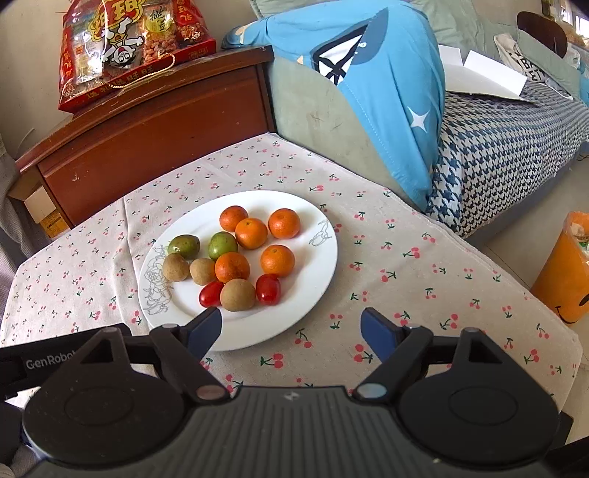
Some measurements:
[request] What's the camera's distance to pixel (138,95) (centimetres)? Digits only.
[reply] 33.3
[request] Pixel (321,95) — depth (centimetres)? Digits only.
[reply] 32.4
[request] Give the depth of pixel (332,69) relative to the camera. (Unit: centimetres) Digits only.
[reply] 26.8
[request] Tell me how far into the scene pixel (304,185) sits, measured from the camera. (Unit: centimetres) Digits only.
[reply] 34.7
[request] What depth does the camera see pixel (189,115) at (centimetres)? Digits only.
[reply] 40.8
[request] Tell me which of pixel (273,338) and pixel (171,259) sits nearer to the lens.
[reply] pixel (273,338)
